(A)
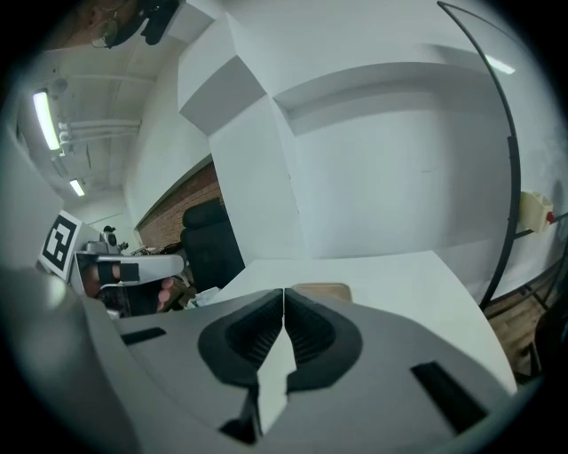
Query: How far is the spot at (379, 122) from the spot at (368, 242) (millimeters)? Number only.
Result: 563
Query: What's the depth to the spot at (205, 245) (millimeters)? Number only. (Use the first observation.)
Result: 834
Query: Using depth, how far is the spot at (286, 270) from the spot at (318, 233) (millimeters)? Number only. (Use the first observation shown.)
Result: 291
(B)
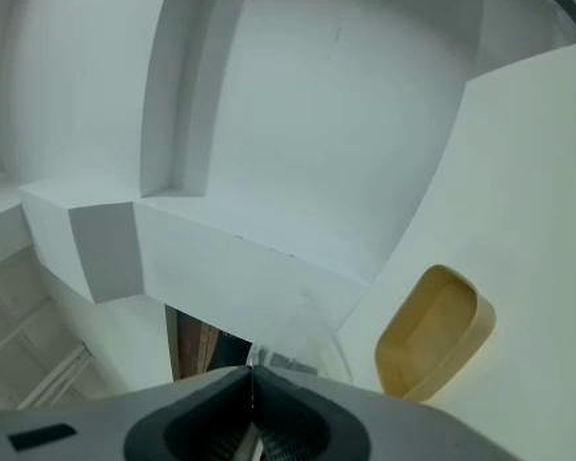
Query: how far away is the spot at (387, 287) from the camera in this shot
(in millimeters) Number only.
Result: 412
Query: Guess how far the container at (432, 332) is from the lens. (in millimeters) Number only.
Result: 233
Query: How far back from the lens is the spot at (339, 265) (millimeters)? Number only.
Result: 521
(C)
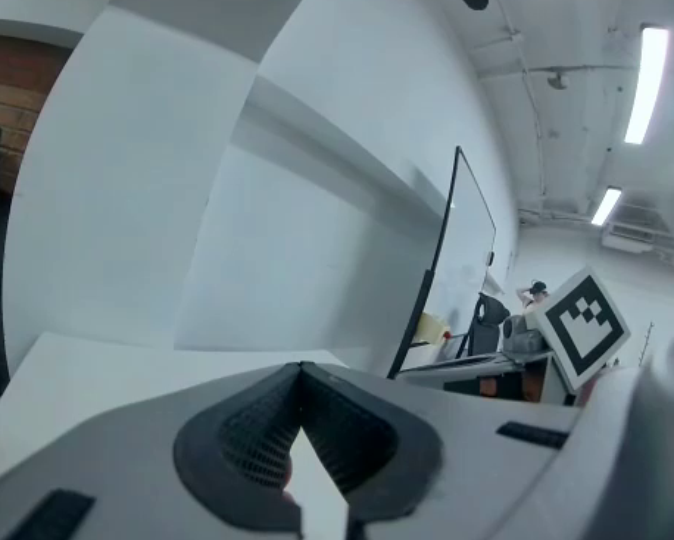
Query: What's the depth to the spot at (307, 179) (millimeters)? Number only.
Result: 756
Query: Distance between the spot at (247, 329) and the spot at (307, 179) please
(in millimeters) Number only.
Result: 582
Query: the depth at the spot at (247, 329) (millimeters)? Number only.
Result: 741
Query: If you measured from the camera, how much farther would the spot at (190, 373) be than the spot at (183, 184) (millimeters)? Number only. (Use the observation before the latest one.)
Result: 529
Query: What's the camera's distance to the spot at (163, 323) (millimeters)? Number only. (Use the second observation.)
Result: 799
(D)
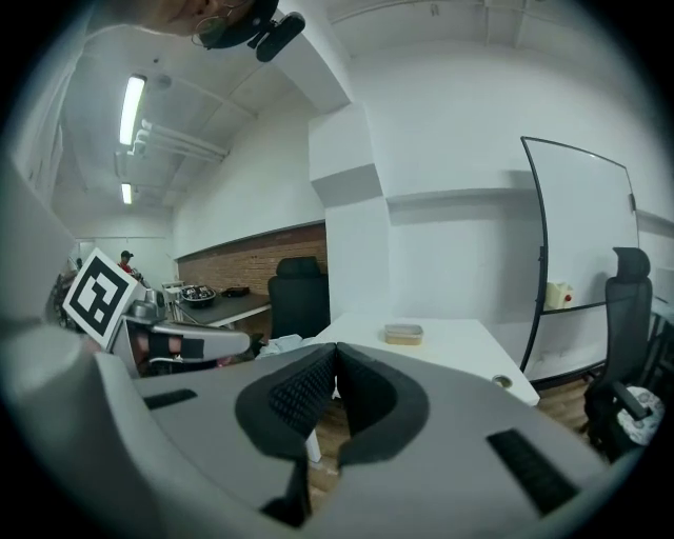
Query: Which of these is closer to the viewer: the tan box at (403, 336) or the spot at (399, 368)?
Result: spot at (399, 368)
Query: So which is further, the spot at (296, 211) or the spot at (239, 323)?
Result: spot at (239, 323)
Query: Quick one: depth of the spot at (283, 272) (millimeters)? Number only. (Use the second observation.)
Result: 516
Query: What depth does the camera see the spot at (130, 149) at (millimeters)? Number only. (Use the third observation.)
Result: 269
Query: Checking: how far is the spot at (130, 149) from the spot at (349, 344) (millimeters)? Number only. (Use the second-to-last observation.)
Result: 1180
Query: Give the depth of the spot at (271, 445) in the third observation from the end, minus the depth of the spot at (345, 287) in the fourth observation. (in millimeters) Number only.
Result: -951
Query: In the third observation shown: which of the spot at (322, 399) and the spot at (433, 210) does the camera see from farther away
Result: spot at (433, 210)
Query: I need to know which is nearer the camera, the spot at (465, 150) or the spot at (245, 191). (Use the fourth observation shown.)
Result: spot at (465, 150)
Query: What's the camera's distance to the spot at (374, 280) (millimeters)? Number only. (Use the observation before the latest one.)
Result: 1162
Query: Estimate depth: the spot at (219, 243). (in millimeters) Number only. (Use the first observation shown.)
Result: 828
